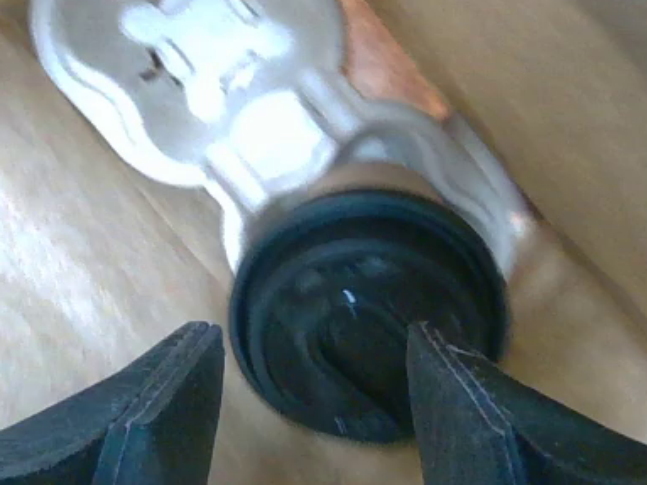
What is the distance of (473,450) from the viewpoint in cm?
8.8

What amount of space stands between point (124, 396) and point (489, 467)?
0.050 metres

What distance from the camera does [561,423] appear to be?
86mm

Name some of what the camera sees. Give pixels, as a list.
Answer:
- takeout coffee (367,316)
- carrier (203,38)

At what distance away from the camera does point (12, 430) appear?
0.082m

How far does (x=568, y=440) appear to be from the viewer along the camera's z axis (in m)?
0.079

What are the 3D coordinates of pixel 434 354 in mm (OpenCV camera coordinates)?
(20, 20, 119)

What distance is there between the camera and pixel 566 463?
2.66 inches

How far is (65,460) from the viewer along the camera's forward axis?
66 mm

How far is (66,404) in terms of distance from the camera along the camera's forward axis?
0.092 metres

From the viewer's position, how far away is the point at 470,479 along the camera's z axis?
3.52 inches

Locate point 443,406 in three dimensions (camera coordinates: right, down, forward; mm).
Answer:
(19, 26, 107)
